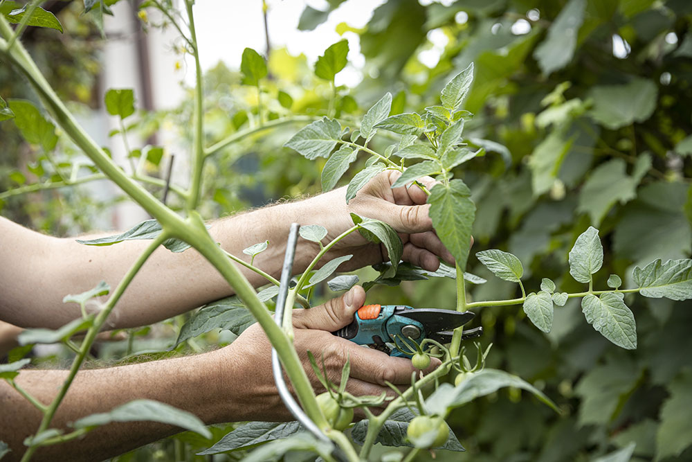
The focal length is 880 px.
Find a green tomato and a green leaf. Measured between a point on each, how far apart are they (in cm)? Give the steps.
Green tomato: at (428, 427), depth ≈ 66.8 cm
Green leaf: at (146, 415), depth ≈ 63.7 cm
Offset across the image ≈ 20.8 cm
Depth offset = 66.8 - 63.7 = 3.1 cm
Total distance = √(offset across the image² + depth offset²) = √(20.8² + 3.1²) = 21.0 cm
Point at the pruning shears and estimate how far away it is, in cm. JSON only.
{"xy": [404, 325], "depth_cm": 92.4}
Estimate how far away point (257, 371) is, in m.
0.994
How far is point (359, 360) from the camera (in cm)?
94.7
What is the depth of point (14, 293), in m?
1.300
